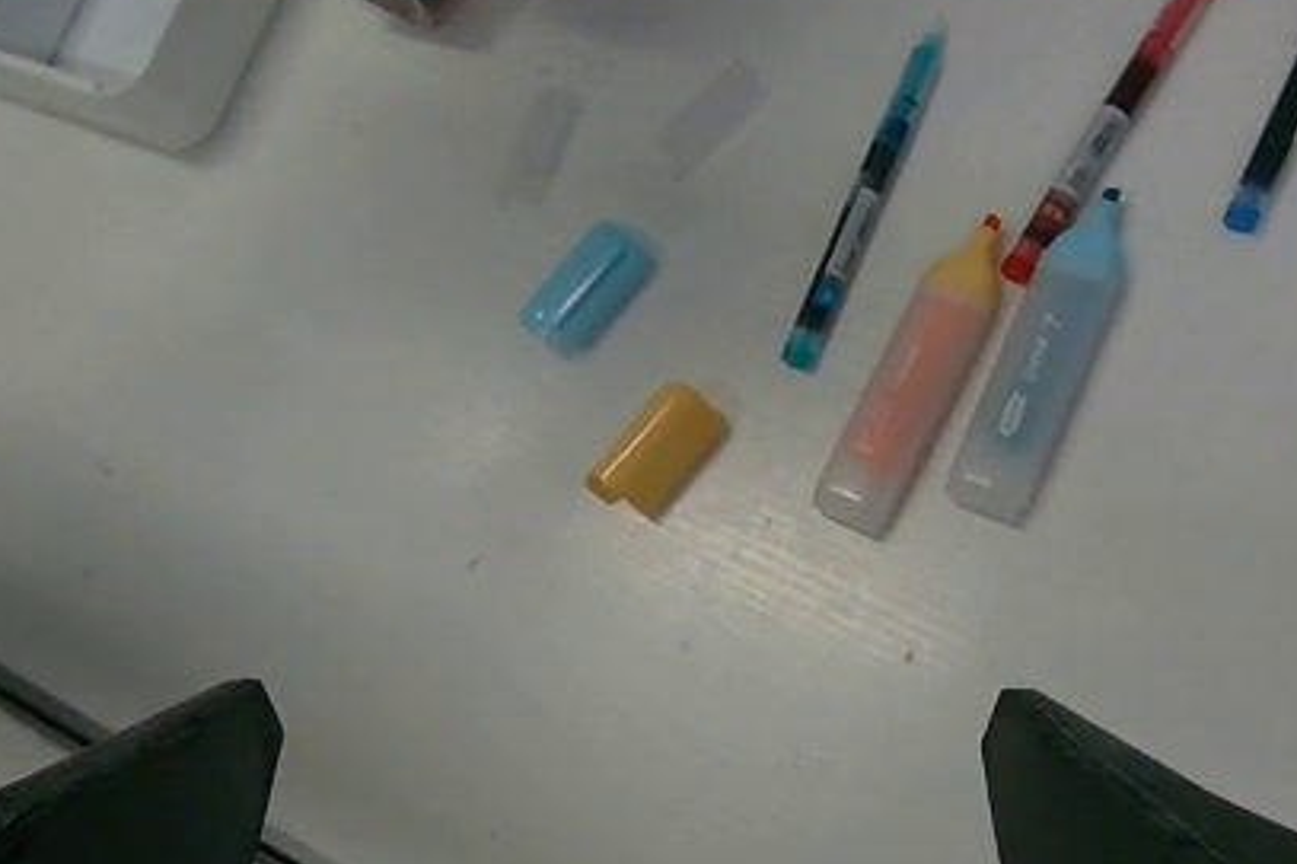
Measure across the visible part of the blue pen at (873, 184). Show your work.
Real span ~ 12.2 cm
Opposite edges: (797, 369), (940, 24)
Apparent span = sqrt((940 - 797)**2 + (369 - 24)**2) = 373 px
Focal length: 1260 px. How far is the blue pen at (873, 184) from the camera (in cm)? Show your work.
Distance from the camera = focal length * real span / apparent span = 1260 * 12.2 / 373 = 41.2 cm
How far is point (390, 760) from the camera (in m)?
0.411
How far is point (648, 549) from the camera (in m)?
0.397
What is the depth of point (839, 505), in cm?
37.5
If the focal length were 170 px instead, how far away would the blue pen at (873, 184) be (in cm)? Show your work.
Distance from the camera = focal length * real span / apparent span = 170 * 12.2 / 373 = 5.6 cm
